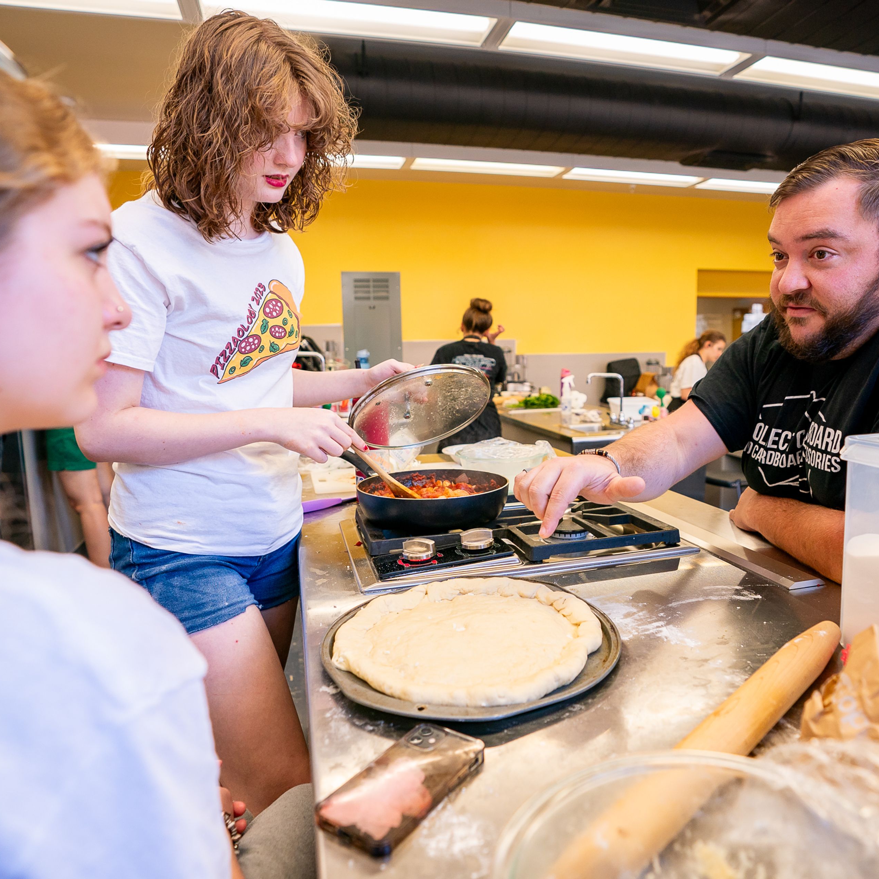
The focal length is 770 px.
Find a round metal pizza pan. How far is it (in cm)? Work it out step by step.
Location: (475, 712)
Opposite edges: (341, 691), (615, 664)
Apparent size = √((615 − 341)² + (691 − 664)²) = 275 px
True size ≈ 28.6 cm
Distance from the camera = focal length × true size / apparent size = 770 × 28.6 / 275 = 80.1 cm
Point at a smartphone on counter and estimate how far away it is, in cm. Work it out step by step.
Location: (399, 788)
Opposite edges: (334, 834), (473, 737)
Apparent size = √((473 − 334)² + (834 − 737)²) = 169 px
True size ≈ 14.2 cm
Distance from the camera = focal length × true size / apparent size = 770 × 14.2 / 169 = 64.7 cm
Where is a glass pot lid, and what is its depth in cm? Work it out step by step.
Location: (420, 406)
Opposite edges: (351, 426), (491, 385)
Apparent size = √((491 − 351)² + (426 − 385)²) = 146 px
True size ≈ 27.2 cm
Distance from the camera = focal length × true size / apparent size = 770 × 27.2 / 146 = 143.5 cm
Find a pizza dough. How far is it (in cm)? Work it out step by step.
Location: (469, 640)
Opposite edges: (332, 648), (601, 635)
Apparent size = √((601 − 332)² + (648 − 635)²) = 269 px
True size ≈ 31.4 cm
Distance from the camera = focal length × true size / apparent size = 770 × 31.4 / 269 = 89.9 cm
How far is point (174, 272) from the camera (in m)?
1.13
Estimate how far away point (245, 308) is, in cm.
122.0
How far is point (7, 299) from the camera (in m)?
0.55
